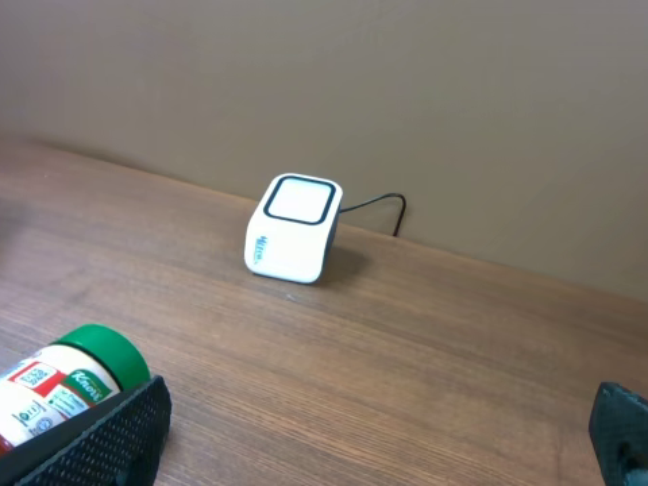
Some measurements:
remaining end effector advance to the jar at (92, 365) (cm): 13.2
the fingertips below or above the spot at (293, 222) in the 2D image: below
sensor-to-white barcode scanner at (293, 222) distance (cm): 48.9
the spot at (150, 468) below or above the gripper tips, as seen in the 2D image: below
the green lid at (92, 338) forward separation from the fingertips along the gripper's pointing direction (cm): 15.0
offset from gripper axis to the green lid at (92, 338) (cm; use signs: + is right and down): [-18.2, 9.7]
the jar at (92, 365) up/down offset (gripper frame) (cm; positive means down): 10.3
